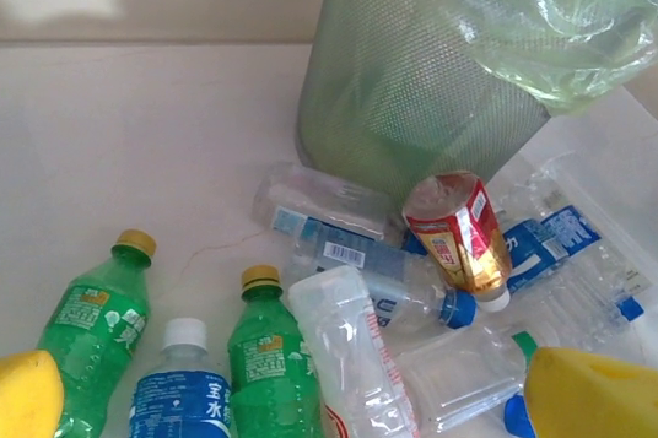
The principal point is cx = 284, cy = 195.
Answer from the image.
[request] The camera defines the axes x right, y down, z forward. What's the position of the pale green bag liner relative to it in centimetres?
[reply] (14.0, -10.4, 27.3)
